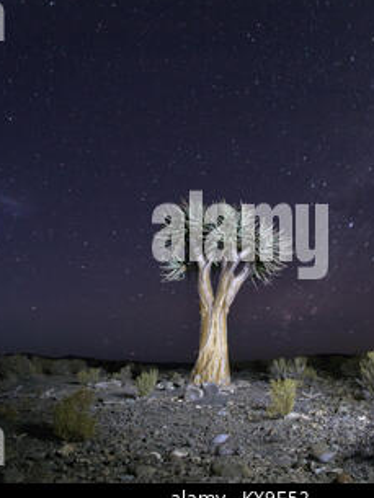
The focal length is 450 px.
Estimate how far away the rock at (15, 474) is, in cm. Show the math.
Opposite edges: (2, 475), (25, 475)
True size ~ 20.5 cm
Size in pixels = 25 - 2 = 23 px
Depth = focal length * true size / size in pixels = 450 * 20.5 / 23 = 401.1 cm
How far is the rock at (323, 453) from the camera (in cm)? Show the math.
Opposite edges: (308, 453), (334, 453)
True size ~ 28.9 cm
Size in pixels = 334 - 308 = 26 px
Depth = focal length * true size / size in pixels = 450 * 28.9 / 26 = 500.2 cm
